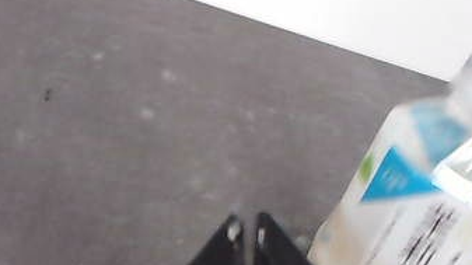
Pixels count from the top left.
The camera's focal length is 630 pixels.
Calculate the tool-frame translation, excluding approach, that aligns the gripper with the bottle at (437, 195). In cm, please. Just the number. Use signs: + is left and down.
[-6.6, 4.7]
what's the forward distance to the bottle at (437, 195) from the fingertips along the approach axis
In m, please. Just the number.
0.094
